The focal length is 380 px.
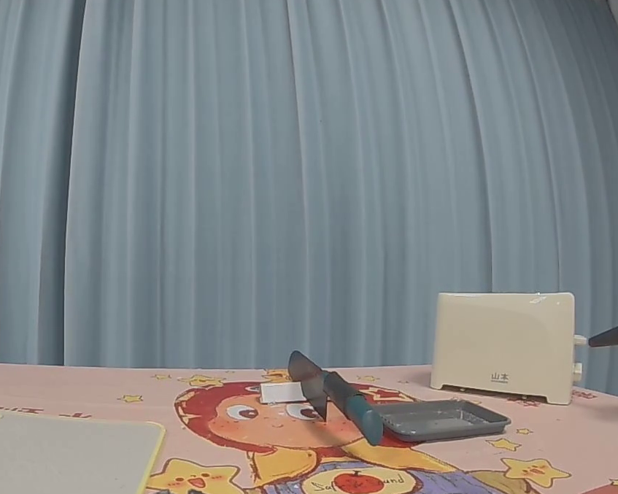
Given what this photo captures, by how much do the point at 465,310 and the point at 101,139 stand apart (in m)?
1.203

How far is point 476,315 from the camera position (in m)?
0.615

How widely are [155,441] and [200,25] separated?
148.1 cm

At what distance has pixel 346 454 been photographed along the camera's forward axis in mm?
346

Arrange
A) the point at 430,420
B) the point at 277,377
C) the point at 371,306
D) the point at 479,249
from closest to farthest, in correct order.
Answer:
1. the point at 430,420
2. the point at 277,377
3. the point at 371,306
4. the point at 479,249

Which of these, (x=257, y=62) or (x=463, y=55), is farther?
(x=463, y=55)

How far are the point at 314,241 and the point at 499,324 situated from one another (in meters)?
0.808

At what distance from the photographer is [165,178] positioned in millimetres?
1251

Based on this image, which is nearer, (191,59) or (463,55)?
(191,59)

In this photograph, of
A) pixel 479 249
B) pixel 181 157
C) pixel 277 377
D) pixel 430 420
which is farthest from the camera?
pixel 479 249

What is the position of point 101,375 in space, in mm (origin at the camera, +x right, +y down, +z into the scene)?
(-363, 231, 584)

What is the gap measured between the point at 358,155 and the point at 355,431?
3.752ft

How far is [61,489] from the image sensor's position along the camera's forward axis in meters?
0.197

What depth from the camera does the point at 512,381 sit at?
57.0 cm

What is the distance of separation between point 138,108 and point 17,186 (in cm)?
51.3

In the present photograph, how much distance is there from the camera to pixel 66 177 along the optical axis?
3.619 feet

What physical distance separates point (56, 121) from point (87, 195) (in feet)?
1.008

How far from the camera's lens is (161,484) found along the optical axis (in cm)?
24.1

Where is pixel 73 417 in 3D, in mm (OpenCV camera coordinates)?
(-265, 201, 354)

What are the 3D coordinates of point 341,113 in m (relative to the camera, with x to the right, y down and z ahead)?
(0.138, -0.495, 1.458)

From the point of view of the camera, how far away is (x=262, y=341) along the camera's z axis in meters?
1.249

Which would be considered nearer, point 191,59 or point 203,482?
point 203,482

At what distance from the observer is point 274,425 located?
1.365 ft
